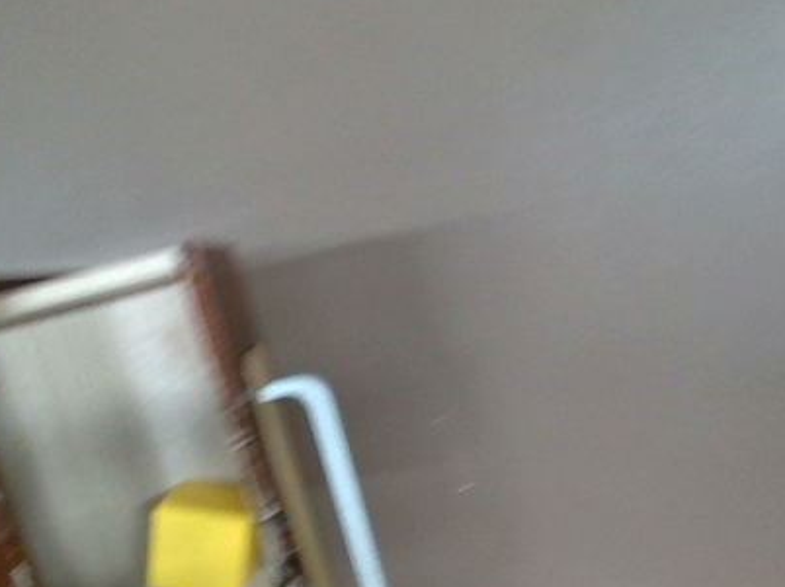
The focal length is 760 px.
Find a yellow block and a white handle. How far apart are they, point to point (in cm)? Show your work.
Yellow block: at (202, 529), depth ≈ 40.5 cm
White handle: at (307, 389), depth ≈ 41.9 cm
Gap in the image plane ≈ 9.3 cm
Depth gap = 41.9 - 40.5 = 1.4 cm
Total distance = sqrt(gap in the image plane^2 + depth gap^2) = sqrt(9.3^2 + 1.4^2) = 9.4 cm
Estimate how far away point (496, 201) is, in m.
0.525
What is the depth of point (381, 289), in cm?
53.9
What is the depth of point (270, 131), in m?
0.520
